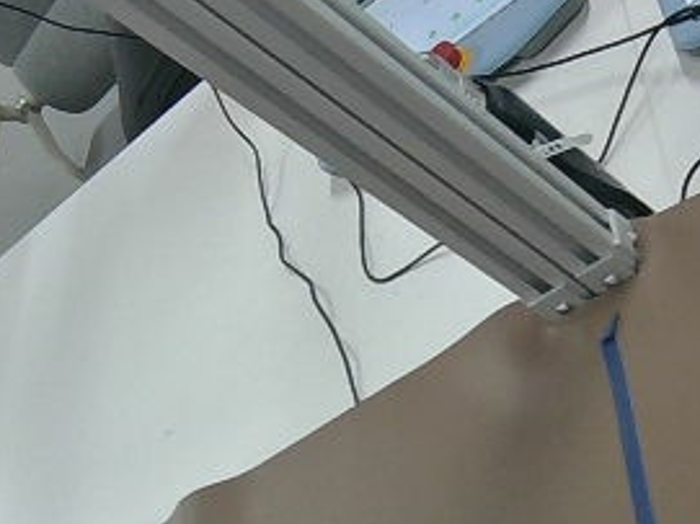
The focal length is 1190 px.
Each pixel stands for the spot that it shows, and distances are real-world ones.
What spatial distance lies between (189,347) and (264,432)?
0.19m

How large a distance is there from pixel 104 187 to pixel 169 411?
0.46 metres

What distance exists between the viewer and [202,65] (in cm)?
52.1

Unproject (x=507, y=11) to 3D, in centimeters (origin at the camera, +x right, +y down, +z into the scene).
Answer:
(13.0, -20.5, 98.6)

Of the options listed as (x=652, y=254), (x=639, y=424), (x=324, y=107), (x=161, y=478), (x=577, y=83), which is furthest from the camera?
(x=161, y=478)

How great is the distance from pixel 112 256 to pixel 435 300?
58.9cm

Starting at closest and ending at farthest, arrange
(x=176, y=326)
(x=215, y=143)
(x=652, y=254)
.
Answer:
(x=652, y=254), (x=176, y=326), (x=215, y=143)

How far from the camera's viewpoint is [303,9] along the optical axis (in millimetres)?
502

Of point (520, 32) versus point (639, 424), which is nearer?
point (639, 424)

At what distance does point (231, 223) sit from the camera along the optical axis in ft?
4.07

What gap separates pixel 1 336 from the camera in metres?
1.56

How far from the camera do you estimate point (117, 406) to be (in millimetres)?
1238

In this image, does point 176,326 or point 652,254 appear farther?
point 176,326

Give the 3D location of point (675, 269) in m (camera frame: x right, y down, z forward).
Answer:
(0.170, 0.004, 0.614)

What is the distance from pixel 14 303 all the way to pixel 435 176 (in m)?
1.10

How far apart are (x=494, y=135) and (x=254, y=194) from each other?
678mm

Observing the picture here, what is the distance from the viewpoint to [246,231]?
1.21 m

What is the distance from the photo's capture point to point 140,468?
3.773 ft

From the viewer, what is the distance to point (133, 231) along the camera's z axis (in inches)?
55.32

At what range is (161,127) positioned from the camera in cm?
148.4

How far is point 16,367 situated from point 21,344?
0.04m

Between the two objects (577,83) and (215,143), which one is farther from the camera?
(215,143)

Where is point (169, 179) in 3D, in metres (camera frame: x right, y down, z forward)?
(-0.203, -0.093, 1.400)
